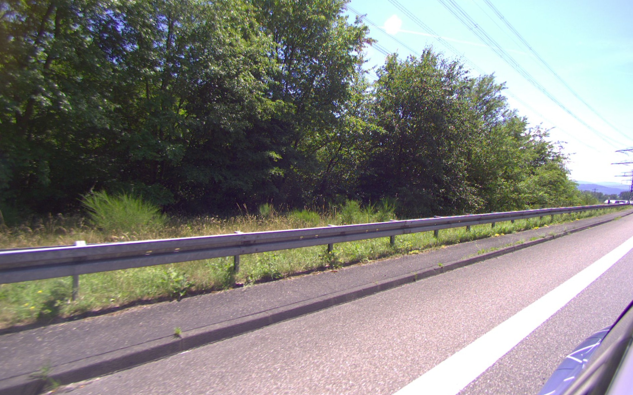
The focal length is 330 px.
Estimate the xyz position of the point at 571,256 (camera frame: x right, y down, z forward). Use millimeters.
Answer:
(6197, 1381, 8114)

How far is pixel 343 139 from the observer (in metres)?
18.3

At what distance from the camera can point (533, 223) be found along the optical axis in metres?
13.4

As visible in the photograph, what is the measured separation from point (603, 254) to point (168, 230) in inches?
434

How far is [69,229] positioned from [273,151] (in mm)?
6534

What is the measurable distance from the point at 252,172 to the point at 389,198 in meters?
6.27

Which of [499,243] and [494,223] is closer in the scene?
[499,243]

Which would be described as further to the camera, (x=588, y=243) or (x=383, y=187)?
(x=383, y=187)

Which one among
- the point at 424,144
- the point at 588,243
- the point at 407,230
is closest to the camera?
the point at 407,230

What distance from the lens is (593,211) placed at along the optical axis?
73.6 feet

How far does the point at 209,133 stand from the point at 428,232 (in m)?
7.86

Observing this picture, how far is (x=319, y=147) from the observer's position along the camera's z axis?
20316 mm

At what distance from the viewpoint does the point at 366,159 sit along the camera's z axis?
17467 mm

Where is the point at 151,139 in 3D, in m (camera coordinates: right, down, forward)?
(-5.01, -1.69, 9.96)

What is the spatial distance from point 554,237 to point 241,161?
37.9ft

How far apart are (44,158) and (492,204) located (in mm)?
22056

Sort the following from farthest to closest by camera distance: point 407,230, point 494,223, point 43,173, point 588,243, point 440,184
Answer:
point 440,184, point 494,223, point 588,243, point 43,173, point 407,230

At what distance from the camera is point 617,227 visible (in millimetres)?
15387

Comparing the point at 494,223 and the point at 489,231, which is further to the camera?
the point at 494,223

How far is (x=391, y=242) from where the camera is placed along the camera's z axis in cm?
771

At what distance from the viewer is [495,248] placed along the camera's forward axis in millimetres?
8385

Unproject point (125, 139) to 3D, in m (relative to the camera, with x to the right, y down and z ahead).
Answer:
(-5.79, -1.70, 9.89)

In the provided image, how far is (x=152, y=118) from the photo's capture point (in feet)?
32.5
